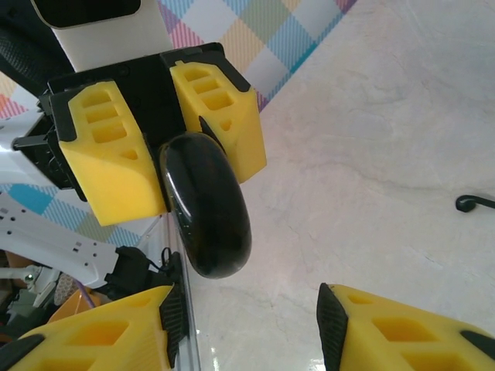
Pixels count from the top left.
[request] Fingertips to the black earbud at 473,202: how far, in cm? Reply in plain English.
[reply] Measured from the fingertips, the black earbud at 473,202 is 28.0cm away.
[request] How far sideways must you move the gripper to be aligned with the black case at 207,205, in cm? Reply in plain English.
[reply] Lining my fingers up with the black case at 207,205 takes a sideways move of 1.1cm left.
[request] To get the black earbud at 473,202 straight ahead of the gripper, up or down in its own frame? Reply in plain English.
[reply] In the end effector's frame, the vertical direction toward the black earbud at 473,202 is down.
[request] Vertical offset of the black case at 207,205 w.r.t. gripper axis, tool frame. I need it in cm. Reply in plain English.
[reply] The gripper's vertical error to the black case at 207,205, expressed in its own frame, is 3.2cm up.
